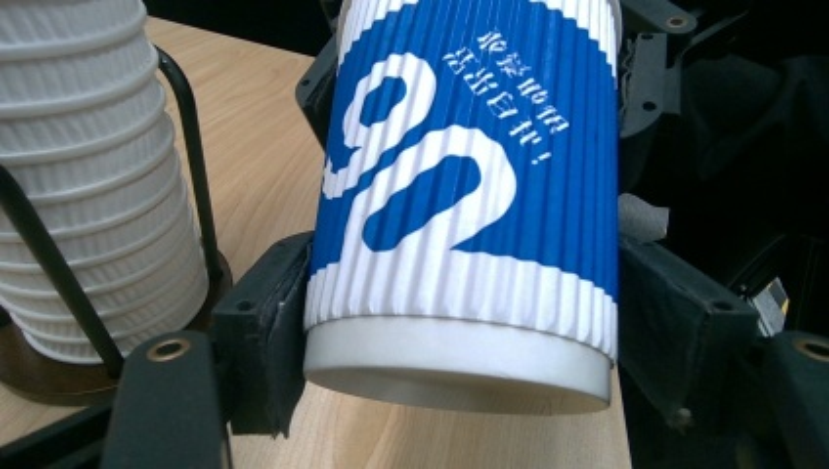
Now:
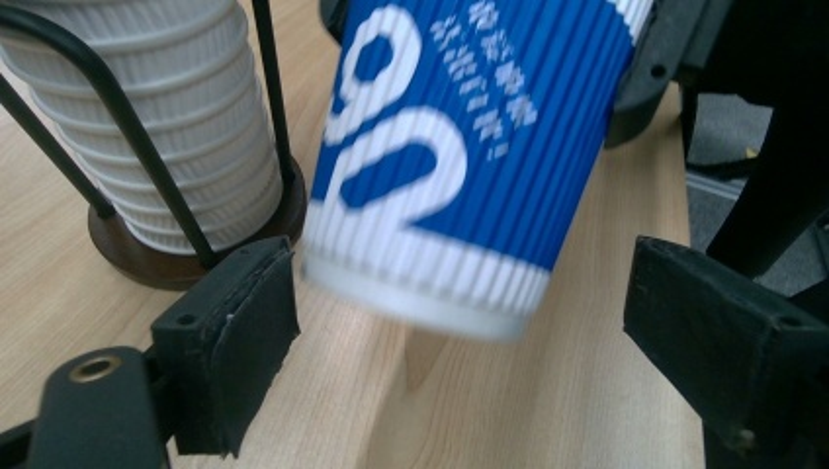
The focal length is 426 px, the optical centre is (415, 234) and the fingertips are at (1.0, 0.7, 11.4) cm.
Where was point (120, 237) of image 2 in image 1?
[14, 348]
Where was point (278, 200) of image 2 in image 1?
[203, 298]
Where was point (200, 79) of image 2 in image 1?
[116, 187]
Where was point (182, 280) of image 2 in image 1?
[81, 393]
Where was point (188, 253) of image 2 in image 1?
[94, 361]
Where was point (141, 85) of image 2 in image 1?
[52, 193]
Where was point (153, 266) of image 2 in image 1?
[50, 379]
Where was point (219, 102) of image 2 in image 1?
[138, 209]
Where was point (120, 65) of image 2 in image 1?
[28, 175]
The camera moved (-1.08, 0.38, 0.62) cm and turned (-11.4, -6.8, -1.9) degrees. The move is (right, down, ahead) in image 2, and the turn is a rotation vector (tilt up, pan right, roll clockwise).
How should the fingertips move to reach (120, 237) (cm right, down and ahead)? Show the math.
Same point in image 1: (14, 348)
Lens distortion: small
Without the rotation = (14, 348) rotated by (11.4, 6.8, 1.9) degrees = (107, 243)
Parallax in x = 107 − 120 = -13 px
Pixels from centre = 107 − 415 = -308 px
Depth = (focal length × move right − pixels from centre × move ahead) ÷ parallax = (426 × (-1.08) − (-308) × 0.62) ÷ (-13) = (-460.08 − (-190.96)) ÷ (-13) = -269.12 ÷ (-13) = 20.7 cm
Right of the camera ≈ -14.5 cm
Down from the camera ≈ 0.1 cm
From the fingertips = (right, down, depth) − fingertips = (-14.5, 0.1, 20.7) − (1.0, 0.7, 11.4) = (-15.5, -0.6, 9.3) cm
If I closed now, would that point be between the fingertips? no
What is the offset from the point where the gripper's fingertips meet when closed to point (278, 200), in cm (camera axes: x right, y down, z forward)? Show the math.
Same point in image 1: (203, 298)
Lens distortion: small, but the shift is too small to rely on once the turn is undone
Estimated depth ≈ 22.4 cm
Right of the camera = (x − centre x) × depth ÷ focal length = (278 − 415) × 22.4 ÷ 426 = -7.2 cm
Down from the camera = (y − centre y) × depth ÷ focal length = (200 − 234) × 22.4 ÷ 426 = -1.8 cm
From the fingertips = (right, down, depth) − fingertips = (-7.2, -1.8, 22.4) − (1.0, 0.7, 11.4) = (-8.2, -2.5, 11.0) cm
If I closed now, would that point be between the fingertips? no
